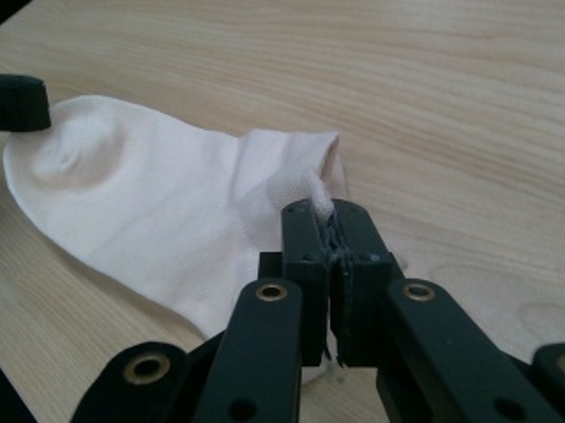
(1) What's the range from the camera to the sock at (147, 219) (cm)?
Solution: That's 16.2 cm.
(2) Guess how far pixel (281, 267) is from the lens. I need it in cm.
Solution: Maybe 8.5 cm.
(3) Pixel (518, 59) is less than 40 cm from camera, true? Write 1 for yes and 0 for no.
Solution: 1
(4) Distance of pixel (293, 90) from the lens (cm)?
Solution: It's about 21.2 cm away.
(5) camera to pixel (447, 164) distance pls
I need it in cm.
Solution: 15.7 cm, roughly.
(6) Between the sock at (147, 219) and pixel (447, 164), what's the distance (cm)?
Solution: Best guess: 12.7 cm.
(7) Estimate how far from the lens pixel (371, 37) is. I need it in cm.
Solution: Pixel (371, 37) sits about 21.6 cm away.
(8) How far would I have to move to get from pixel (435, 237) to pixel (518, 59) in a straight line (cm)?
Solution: approx 10.3 cm
